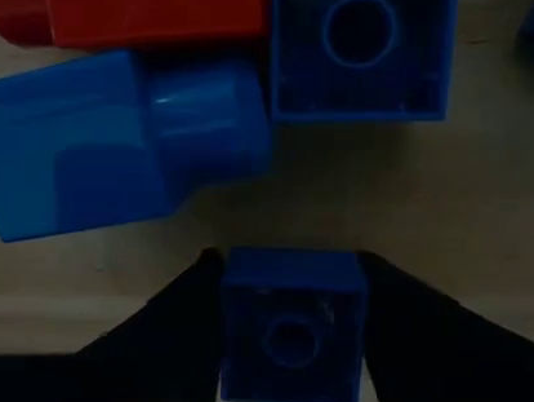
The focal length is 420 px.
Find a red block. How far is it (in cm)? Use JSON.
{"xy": [63, 4], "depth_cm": 6.5}
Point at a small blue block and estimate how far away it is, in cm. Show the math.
Position in the image: (361, 14)
Edges: (271, 42), (453, 42)
Size in pixels = 453 − 271 = 182 px
Physical size ≈ 3.0 cm
Depth = focal length × physical size / size in pixels = 420 × 3.0 / 182 = 6.9 cm
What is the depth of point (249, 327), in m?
0.091
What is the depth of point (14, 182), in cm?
7.7
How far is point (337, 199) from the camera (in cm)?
10.2
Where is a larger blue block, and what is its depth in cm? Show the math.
Position in the image: (98, 133)
Edges: (95, 55), (133, 220)
Size in pixels = √((133 − 95)² + (220 − 55)²) = 169 px
Physical size ≈ 2.9 cm
Depth = focal length × physical size / size in pixels = 420 × 2.9 / 169 = 7.2 cm
